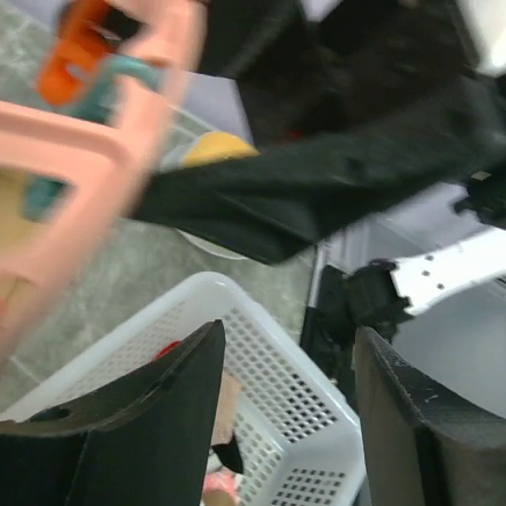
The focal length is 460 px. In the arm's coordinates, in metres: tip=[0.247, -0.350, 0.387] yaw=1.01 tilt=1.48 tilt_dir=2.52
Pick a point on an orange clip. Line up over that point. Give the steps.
Orange clip: at (80, 47)
Spot straight below the gripper: (91, 484)
Offset right in the picture: about -0.086 m
Offset up in the picture: about 0.075 m
Picture right, in the arm's axes = (cos(yaw), sin(yaw)) = (cos(1.01), sin(1.01)) = (0.532, 0.847)
Picture up, in the arm's axes = (-sin(yaw), cos(yaw)) = (-0.847, 0.532)
Move = offset right * picture right + offset up * picture up = -0.086 * (0.532, 0.847) + 0.075 * (-0.847, 0.532) = (-0.109, -0.033) m
Goal = tip + move = (0.247, -0.350) + (-0.109, -0.033) = (0.138, -0.383) m
Distance to move = sqrt((-0.109)^2 + (-0.033)^2) = 0.114 m
Lined up to begin with (within 0.02 m)? 0.114 >= 0.02, so no
